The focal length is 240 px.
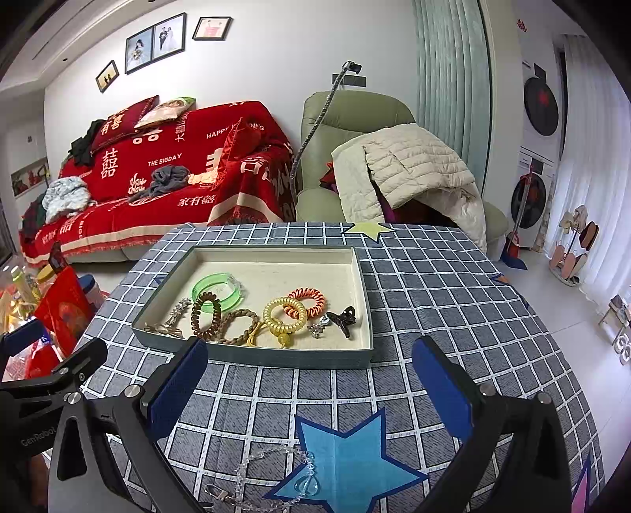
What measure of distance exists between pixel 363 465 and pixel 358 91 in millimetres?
1638

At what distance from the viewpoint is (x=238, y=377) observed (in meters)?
0.237

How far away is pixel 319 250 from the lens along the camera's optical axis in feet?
1.320

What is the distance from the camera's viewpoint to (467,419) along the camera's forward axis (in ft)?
0.177

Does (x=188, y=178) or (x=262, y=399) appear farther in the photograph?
(x=188, y=178)

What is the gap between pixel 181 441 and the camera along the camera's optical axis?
0.166 metres

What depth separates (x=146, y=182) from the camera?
143.1 cm

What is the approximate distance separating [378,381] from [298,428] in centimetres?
9.6

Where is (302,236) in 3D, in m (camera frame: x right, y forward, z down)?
(-0.013, 0.500, -0.068)

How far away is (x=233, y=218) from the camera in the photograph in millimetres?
1012

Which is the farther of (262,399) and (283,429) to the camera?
(262,399)

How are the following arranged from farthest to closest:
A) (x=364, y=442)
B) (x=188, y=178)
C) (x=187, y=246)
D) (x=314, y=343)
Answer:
(x=188, y=178) → (x=187, y=246) → (x=314, y=343) → (x=364, y=442)

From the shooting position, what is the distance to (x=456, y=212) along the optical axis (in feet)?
2.348

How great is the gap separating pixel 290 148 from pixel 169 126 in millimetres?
956

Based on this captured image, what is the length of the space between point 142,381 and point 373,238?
47.9 centimetres

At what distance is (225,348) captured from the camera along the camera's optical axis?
234mm

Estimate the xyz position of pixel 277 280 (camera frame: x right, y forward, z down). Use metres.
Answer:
(-0.048, 0.375, 0.017)

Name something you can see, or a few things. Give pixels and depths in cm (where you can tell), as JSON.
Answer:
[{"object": "translucent green bangle", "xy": [216, 291]}, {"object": "blue pendant", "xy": [307, 486]}, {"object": "silver sparkly hair clip", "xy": [176, 315], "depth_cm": 29.8}, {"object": "orange spiral hair tie", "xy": [307, 301]}, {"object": "braided tan hair band", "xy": [239, 327]}, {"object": "brown spiral hair tie", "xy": [206, 314]}]
